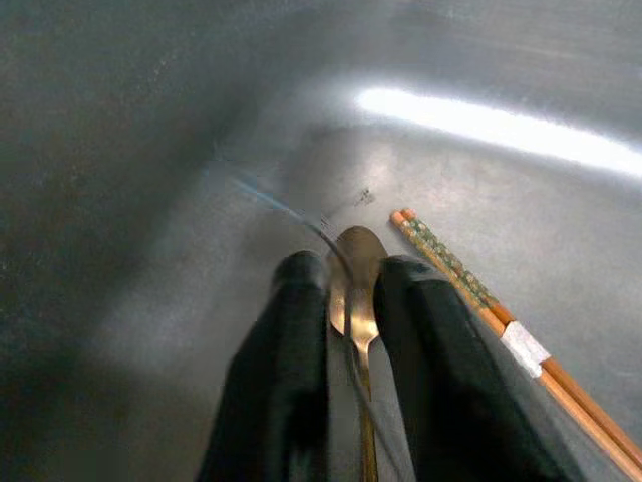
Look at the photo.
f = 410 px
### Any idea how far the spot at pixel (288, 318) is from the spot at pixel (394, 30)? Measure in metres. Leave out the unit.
0.192

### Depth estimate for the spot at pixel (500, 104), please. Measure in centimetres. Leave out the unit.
21.6

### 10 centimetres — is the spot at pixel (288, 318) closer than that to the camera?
Yes

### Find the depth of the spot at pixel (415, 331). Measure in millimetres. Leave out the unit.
69

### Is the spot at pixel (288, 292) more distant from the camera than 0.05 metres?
Yes

